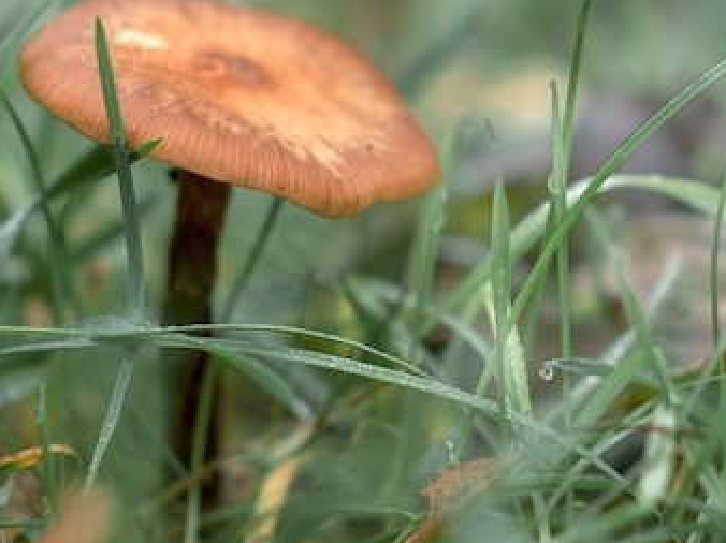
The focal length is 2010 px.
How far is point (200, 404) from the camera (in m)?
0.22
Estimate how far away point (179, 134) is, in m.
0.20
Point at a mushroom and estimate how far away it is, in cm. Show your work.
Location: (228, 125)
Opposite edges: (61, 13), (357, 211)
Size in the image = sqrt((357 - 61)^2 + (211 - 13)^2) = 356 px
Actual size: about 3.9 cm
Distance from the camera = focal length * actual size / size in the image = 2010 * 3.9 / 356 = 22.0 cm
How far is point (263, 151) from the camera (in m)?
0.21
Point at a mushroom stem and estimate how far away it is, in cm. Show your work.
Location: (192, 307)
Opposite edges: (196, 174), (205, 488)
Size in the image = sqrt((205 - 196)^2 + (488 - 174)^2) = 314 px
Actual size: about 3.6 cm
Distance from the camera = focal length * actual size / size in the image = 2010 * 3.6 / 314 = 23.0 cm
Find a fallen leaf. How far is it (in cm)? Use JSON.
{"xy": [452, 494], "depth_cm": 19.4}
